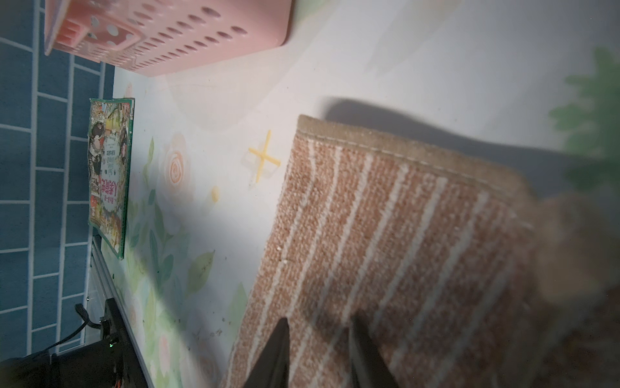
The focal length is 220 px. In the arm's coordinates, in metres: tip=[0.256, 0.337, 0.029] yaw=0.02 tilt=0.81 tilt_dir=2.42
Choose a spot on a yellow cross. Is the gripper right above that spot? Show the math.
Yellow cross: pixel (257, 152)
Where the gripper would land: (321, 317)
Offset right in the image ≈ -0.058 m
Offset up in the image ≈ 0.081 m
Image right, in the arm's axes = (cos(yaw), sin(yaw)) = (cos(0.02), sin(0.02)) = (1.000, 0.020)
Image up, in the arm's axes = (-sin(yaw), cos(yaw)) = (-0.020, 1.000)
Move = offset right × image right + offset up × image up = -0.058 × (1.000, 0.020) + 0.081 × (-0.020, 1.000) = (-0.060, 0.080) m
Target = tip + move = (0.256, 0.337) + (-0.060, 0.080) = (0.196, 0.417) m
Length of the move = √((-0.060)² + 0.080²) = 0.100 m
Lined up (within 0.02 m)? 0.100 ≥ 0.02, so no
